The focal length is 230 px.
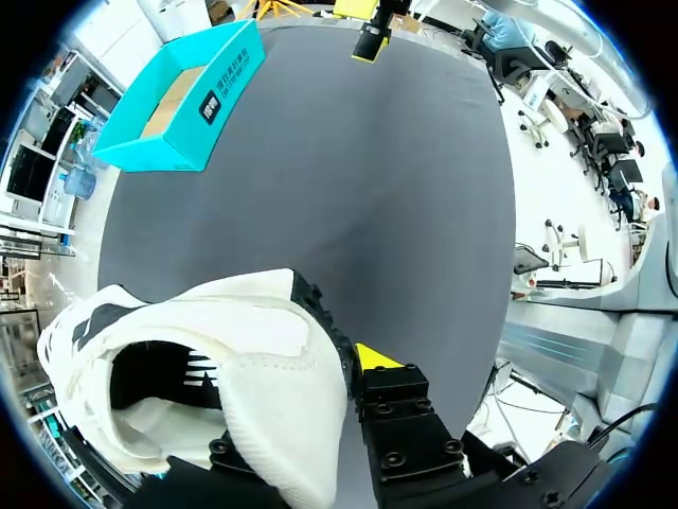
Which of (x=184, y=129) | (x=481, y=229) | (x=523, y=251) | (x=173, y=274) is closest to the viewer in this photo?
(x=184, y=129)

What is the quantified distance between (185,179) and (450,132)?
56.0cm

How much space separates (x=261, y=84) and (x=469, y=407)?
0.861 meters

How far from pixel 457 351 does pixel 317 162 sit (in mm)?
430

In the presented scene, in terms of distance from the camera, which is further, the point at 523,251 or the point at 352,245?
the point at 523,251

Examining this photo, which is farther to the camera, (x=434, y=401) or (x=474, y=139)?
(x=474, y=139)

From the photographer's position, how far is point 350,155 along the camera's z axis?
36.7 centimetres

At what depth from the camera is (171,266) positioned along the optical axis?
1.122ft

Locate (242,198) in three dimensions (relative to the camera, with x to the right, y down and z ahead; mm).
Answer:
(-165, -107, 355)

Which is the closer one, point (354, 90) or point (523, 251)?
point (354, 90)

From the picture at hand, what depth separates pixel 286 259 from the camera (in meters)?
0.352

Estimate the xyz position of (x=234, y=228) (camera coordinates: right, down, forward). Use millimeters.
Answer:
(-175, -54, 351)

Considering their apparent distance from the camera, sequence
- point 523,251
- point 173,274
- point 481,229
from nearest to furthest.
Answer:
point 173,274 → point 481,229 → point 523,251

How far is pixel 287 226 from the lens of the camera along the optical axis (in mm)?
355

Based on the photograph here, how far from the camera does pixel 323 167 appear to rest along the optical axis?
0.363 m

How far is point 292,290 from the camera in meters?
0.120

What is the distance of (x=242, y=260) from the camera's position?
0.349 m

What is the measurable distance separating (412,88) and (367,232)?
1.233 ft

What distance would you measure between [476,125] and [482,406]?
169.4cm

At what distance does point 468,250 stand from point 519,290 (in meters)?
0.731

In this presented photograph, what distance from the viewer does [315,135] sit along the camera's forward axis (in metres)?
0.367

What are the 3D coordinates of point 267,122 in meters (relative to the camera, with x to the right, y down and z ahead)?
(-0.137, -0.271, 0.365)

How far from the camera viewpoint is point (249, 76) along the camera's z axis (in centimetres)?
36.0
